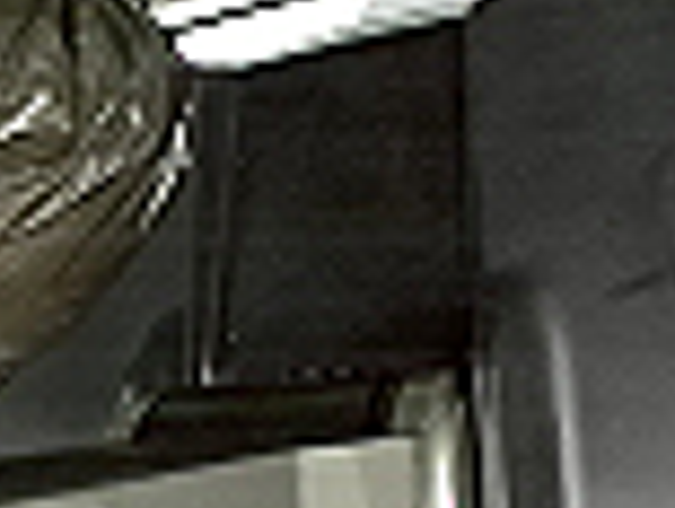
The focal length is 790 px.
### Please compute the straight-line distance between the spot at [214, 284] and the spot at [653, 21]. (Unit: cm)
Approximately 27.3 cm

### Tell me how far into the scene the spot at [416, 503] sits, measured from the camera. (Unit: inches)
Approximately 12.1 in

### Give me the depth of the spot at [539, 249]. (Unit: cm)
Approximately 38.1 cm

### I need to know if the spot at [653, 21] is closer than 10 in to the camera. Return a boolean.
False

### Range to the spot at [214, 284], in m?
Approximately 0.469 m

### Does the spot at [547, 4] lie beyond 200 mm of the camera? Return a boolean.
True

